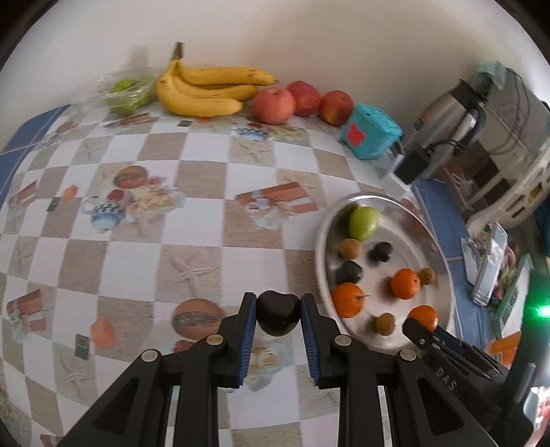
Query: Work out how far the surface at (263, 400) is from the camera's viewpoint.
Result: About 14.7 centimetres.
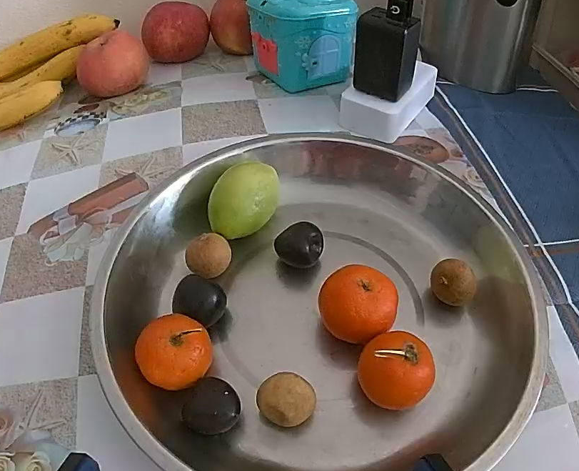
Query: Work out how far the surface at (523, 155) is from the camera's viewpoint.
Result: About 34.2 centimetres.
